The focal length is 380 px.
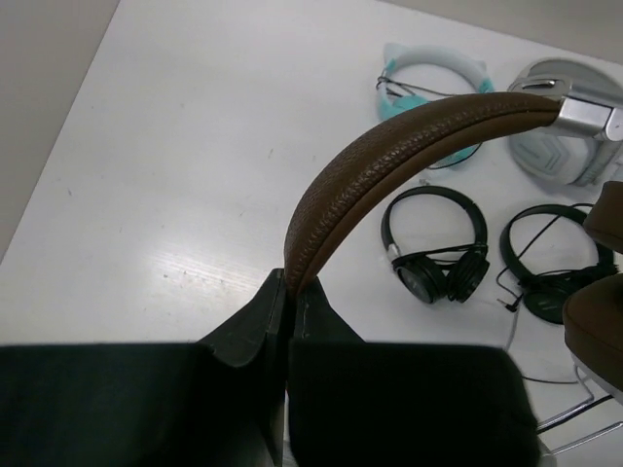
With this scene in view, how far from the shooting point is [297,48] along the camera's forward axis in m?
0.608

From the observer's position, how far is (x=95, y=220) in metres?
0.522

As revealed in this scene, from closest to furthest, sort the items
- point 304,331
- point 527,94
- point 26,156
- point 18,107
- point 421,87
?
point 304,331 → point 527,94 → point 18,107 → point 26,156 → point 421,87

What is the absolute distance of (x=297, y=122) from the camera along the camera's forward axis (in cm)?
57.8

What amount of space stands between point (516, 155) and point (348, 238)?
288 mm

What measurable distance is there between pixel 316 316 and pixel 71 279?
51.6 cm

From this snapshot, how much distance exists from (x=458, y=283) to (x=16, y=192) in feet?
1.918

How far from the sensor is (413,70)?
612mm

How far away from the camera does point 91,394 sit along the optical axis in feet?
0.104

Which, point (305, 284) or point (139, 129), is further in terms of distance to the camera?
point (139, 129)

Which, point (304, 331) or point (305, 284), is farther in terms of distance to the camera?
point (305, 284)

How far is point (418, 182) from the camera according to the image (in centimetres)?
56.8

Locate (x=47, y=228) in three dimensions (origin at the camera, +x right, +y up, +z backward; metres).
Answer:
(-0.359, 0.012, -0.515)

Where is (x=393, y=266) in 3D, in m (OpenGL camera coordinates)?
(0.109, -0.038, -0.507)

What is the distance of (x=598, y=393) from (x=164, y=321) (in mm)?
594

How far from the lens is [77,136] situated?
0.547m

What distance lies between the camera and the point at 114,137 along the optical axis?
0.551m
